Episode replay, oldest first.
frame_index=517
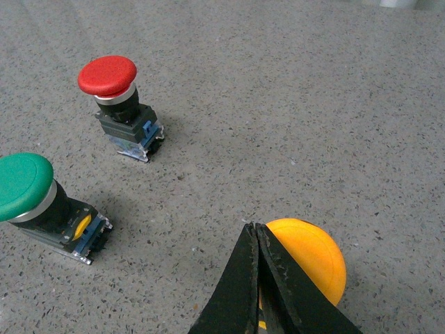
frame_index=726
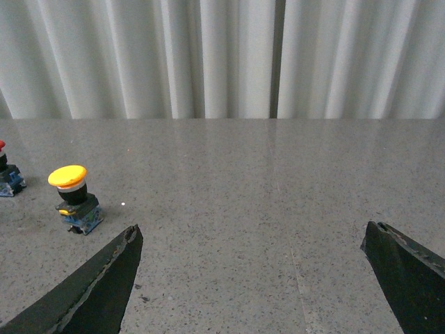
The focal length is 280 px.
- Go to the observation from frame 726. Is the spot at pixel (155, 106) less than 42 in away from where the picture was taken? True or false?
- True.
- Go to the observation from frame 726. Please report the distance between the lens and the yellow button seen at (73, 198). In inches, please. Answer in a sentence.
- From the lens, the yellow button seen at (73, 198) is about 12.1 in away.
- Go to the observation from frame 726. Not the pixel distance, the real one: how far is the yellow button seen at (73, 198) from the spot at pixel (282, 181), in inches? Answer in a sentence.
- The segment joining the yellow button seen at (73, 198) and the spot at pixel (282, 181) has a length of 11.3 in.
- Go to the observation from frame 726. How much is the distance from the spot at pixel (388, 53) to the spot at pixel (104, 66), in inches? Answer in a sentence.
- The segment joining the spot at pixel (388, 53) and the spot at pixel (104, 66) has a length of 25.9 in.
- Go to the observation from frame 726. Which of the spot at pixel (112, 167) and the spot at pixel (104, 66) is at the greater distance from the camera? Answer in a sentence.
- Of the spot at pixel (112, 167) and the spot at pixel (104, 66), the one farther from the camera is the spot at pixel (104, 66).
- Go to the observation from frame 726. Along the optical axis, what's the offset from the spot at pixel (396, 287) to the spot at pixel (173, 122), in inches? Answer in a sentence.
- From the viewpoint, the spot at pixel (173, 122) is farther than the spot at pixel (396, 287) by approximately 22.2 in.
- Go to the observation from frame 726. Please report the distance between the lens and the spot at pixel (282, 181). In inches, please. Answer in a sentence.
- The camera sees the spot at pixel (282, 181) at a depth of 16.9 in.
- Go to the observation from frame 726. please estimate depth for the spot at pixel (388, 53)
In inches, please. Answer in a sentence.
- From where the picture was taken, the spot at pixel (388, 53) is about 23.7 in away.
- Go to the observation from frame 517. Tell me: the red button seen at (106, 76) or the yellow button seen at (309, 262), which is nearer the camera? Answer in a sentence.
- Comparing the red button seen at (106, 76) with the yellow button seen at (309, 262), the nearer to the camera is the yellow button.
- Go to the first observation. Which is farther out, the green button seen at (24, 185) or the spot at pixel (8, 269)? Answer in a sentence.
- Of the green button seen at (24, 185) and the spot at pixel (8, 269), the camera is farther from the spot at pixel (8, 269).
